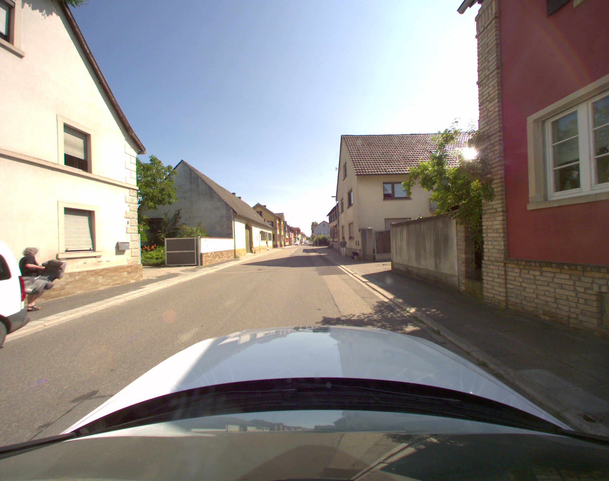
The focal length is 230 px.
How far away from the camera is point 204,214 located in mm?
21840

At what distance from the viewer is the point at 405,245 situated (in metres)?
8.71

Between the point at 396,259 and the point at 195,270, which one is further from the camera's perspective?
the point at 195,270

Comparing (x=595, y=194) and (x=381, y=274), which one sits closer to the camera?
(x=595, y=194)

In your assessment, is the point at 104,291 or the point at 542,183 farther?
the point at 104,291

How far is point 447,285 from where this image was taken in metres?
6.29

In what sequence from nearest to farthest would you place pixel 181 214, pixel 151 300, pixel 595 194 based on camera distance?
pixel 595 194
pixel 151 300
pixel 181 214

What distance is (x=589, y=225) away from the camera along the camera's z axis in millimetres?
3142

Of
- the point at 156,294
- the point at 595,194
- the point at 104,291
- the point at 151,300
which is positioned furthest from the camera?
the point at 104,291

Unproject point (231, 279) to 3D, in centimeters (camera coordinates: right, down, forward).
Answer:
(-329, 169, 972)

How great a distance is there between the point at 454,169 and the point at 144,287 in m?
10.2

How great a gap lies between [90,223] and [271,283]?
6663 mm

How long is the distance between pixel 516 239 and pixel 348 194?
16.1m

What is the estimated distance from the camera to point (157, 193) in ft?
59.4

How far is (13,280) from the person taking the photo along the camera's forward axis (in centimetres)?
358

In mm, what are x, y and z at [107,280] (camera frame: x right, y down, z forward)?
(-7364, 1499, 8316)

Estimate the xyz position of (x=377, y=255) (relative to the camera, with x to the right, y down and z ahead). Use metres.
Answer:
(4.24, 1.01, 14.00)

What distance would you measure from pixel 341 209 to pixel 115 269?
61.3 ft

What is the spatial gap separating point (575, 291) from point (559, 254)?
57 centimetres

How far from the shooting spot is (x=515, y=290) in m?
4.16

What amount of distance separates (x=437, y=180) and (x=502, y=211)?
1.31 metres

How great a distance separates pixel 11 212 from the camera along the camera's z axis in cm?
593

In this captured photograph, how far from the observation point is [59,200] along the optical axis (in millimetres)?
7010
